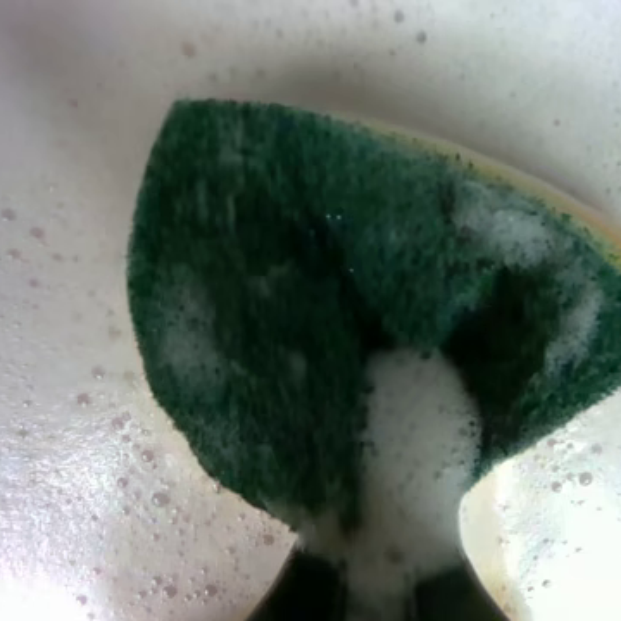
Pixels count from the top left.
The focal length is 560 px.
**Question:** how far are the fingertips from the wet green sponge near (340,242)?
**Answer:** 4.6 cm.

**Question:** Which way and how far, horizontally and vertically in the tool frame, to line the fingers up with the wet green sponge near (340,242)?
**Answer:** Left by 0.5 cm, up by 4.5 cm.

